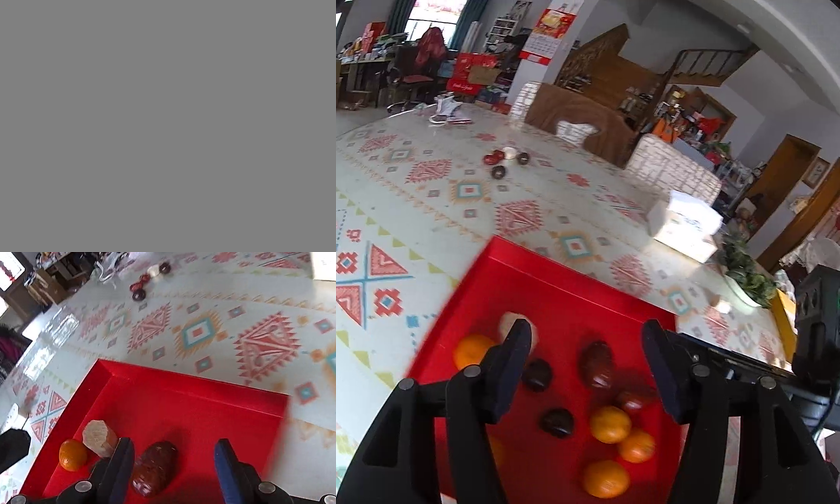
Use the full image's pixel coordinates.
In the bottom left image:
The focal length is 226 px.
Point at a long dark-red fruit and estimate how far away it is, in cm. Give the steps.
Position in the image: (155, 469)
Opposite edges: (141, 454), (170, 482)
Size in the image = √((170 − 141)² + (482 − 454)²) = 40 px
Physical size ≈ 3.3 cm
Distance from the camera = focal length × physical size / size in the image = 226 × 3.3 / 40 = 18.6 cm
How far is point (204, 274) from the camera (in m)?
0.367
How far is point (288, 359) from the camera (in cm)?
20.1
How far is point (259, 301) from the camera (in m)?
0.266
